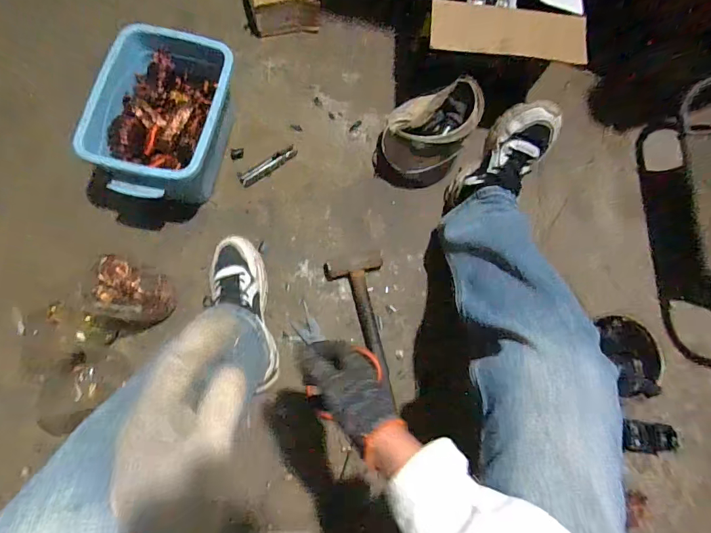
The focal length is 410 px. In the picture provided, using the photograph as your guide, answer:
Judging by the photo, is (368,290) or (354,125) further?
(354,125)

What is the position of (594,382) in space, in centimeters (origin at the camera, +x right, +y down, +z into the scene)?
(23.3, 11.3, 40.2)

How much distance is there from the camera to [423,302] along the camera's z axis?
0.78 metres

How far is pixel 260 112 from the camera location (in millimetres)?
835

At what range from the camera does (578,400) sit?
1.300ft

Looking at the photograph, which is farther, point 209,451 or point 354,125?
point 354,125

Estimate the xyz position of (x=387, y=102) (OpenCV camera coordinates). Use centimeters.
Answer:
(6.6, -34.3, 86.3)

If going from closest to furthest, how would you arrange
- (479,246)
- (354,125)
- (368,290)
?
(479,246) < (368,290) < (354,125)

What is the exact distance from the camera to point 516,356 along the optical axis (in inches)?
17.45

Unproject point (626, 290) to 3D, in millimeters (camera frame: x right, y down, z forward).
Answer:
(531, 47, 808)

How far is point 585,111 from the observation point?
86.3cm

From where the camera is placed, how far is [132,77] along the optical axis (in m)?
0.70

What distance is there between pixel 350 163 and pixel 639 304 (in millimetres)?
625

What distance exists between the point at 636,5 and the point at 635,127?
0.22m

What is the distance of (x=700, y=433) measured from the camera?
76.4 centimetres

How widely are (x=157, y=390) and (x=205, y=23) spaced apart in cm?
85.6

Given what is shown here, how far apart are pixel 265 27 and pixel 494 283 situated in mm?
710

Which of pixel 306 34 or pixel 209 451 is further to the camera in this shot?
pixel 306 34

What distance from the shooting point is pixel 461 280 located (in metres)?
0.63

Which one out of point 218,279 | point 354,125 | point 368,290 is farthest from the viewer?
point 354,125

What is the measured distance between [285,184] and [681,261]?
789 mm

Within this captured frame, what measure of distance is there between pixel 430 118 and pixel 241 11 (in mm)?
467

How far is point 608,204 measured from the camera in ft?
2.74
